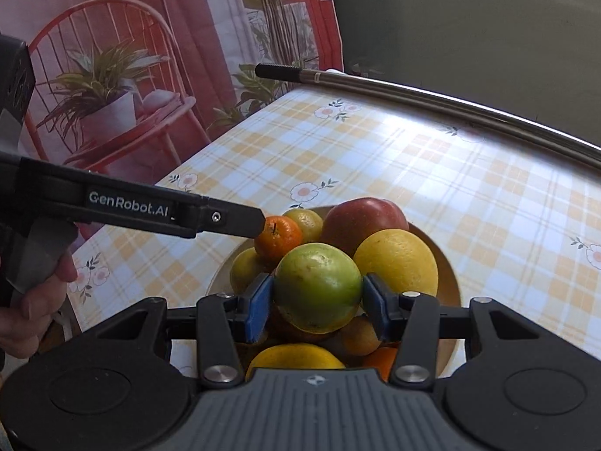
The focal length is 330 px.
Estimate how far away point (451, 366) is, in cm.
19.5
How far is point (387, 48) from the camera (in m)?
1.467
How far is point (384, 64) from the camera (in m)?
1.537
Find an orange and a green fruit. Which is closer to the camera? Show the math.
Orange: pixel (282, 235), depth ≈ 22.7 cm
Green fruit: pixel (316, 279), depth ≈ 12.5 cm
Depths: 12.5 < 22.7
Closer: green fruit
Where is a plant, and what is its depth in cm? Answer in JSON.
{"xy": [105, 74], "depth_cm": 58.5}
